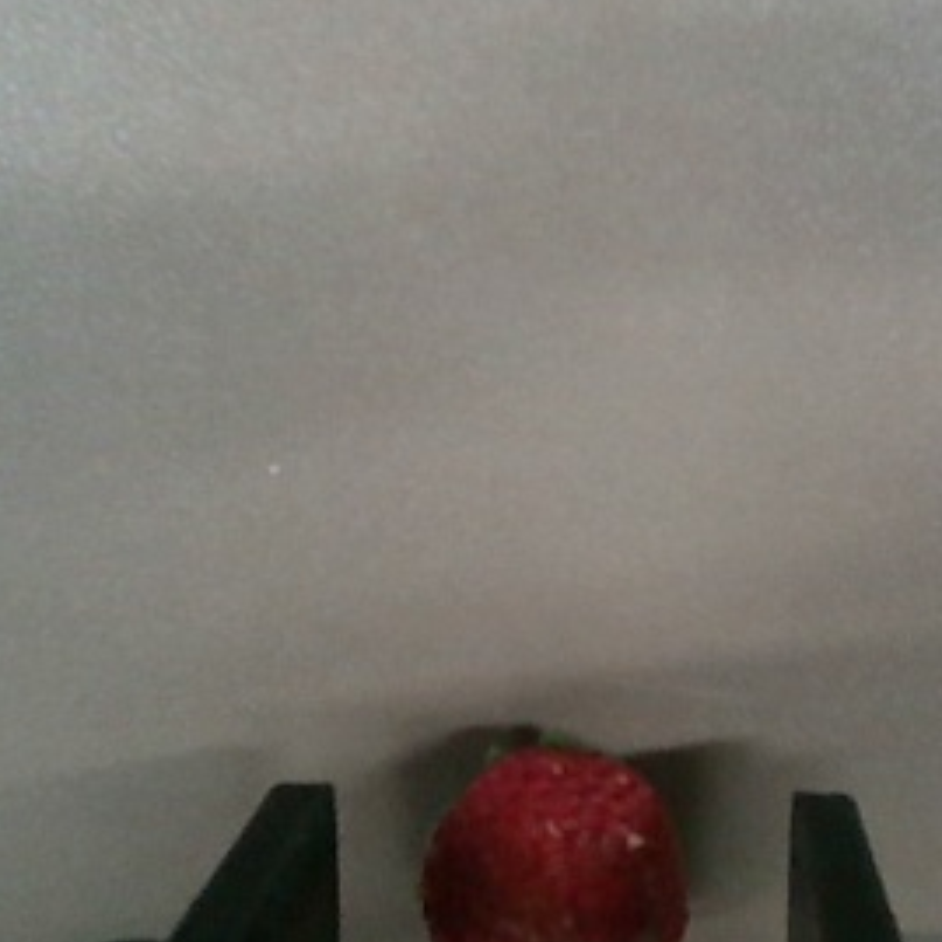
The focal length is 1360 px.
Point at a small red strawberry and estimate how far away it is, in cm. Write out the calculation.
Position in the image: (551, 870)
Edges: (425, 884), (684, 884)
Span in pixels = 684 - 425 = 259 px
Physical span ~ 3.0 cm
Distance from the camera = focal length * physical span / span in pixels = 1360 * 3.0 / 259 = 15.8 cm
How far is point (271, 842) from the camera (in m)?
0.14
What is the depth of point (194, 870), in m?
0.17
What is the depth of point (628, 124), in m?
0.15
